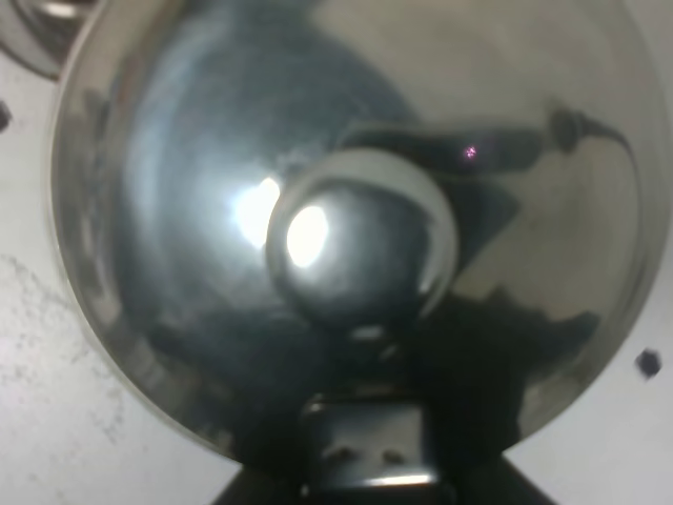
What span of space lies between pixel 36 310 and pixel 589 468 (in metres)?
0.210

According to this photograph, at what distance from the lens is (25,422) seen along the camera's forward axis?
230 millimetres

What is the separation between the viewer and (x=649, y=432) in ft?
0.801

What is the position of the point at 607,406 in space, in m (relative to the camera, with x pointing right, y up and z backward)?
(0.100, -0.057, -0.242)

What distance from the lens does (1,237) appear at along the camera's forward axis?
0.224 meters

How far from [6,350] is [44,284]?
27 millimetres

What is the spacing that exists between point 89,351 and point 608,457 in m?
0.195

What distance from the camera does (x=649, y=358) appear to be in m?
0.241

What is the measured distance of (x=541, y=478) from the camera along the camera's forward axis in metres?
0.244

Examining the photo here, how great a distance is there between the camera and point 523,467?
243 millimetres

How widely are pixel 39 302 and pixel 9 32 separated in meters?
0.091

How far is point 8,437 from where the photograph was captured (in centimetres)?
23.0

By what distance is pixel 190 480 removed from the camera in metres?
0.235

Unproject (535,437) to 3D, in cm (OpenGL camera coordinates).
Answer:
(7.3, -6.8, -24.1)

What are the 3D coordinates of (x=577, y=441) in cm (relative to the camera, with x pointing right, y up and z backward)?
(9.0, -7.0, -24.3)

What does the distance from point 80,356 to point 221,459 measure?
0.205ft

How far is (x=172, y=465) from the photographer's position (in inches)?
9.22

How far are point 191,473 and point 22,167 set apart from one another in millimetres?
123
